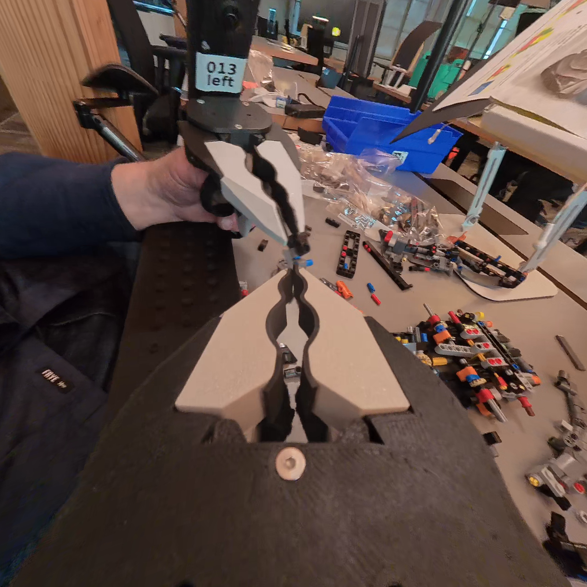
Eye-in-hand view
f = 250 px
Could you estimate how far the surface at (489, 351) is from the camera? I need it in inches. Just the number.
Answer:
9.4
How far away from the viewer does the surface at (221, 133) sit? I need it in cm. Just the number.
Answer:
19.8
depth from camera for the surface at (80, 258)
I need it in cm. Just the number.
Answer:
33.3
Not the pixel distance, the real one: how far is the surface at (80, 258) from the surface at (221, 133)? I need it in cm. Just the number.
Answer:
27.9
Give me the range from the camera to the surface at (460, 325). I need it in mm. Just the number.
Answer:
250
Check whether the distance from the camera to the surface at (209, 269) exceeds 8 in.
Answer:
yes
